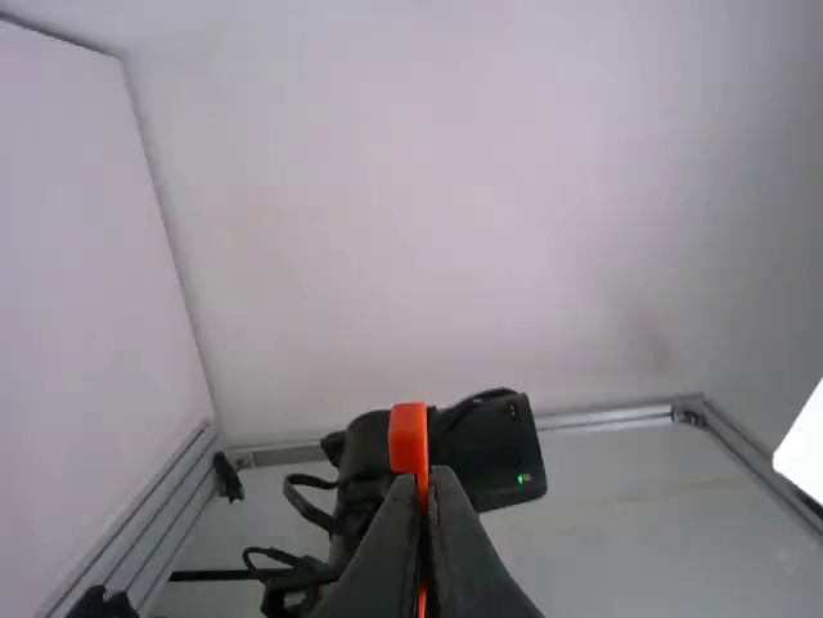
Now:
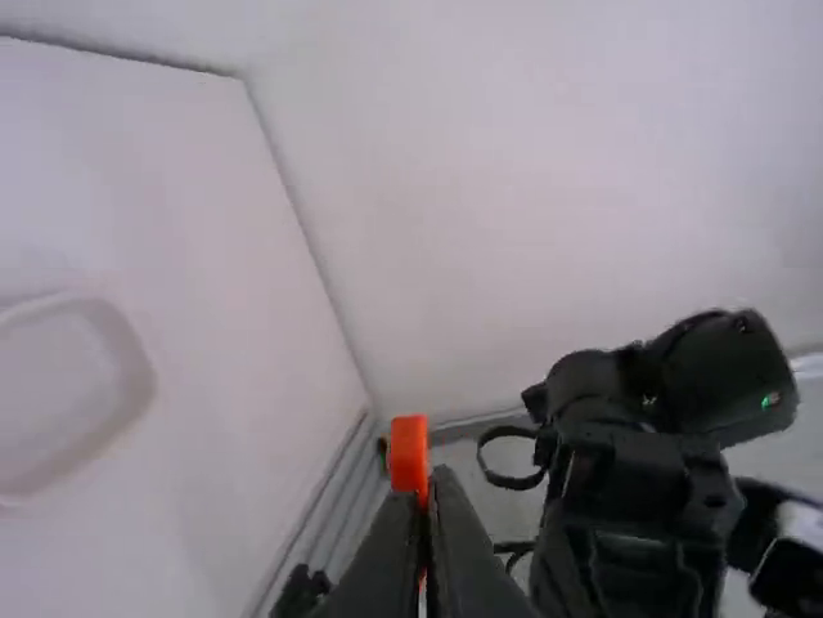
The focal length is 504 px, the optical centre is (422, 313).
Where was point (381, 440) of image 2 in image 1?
[219, 455]
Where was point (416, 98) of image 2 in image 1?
[303, 122]
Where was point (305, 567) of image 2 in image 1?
[102, 588]
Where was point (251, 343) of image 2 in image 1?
[81, 340]
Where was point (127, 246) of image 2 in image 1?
out of view
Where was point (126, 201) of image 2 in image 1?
out of view
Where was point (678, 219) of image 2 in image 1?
[526, 279]
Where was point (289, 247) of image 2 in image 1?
[147, 244]
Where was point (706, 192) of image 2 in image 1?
[551, 260]
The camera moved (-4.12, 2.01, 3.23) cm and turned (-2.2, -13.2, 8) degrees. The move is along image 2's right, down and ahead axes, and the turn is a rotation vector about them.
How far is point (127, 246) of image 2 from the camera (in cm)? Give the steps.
In image 1: out of view, so can't triangulate
Estimated depth ≈ 57.2 cm
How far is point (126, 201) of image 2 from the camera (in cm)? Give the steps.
In image 1: out of view, so can't triangulate
Estimated depth ≈ 58.7 cm
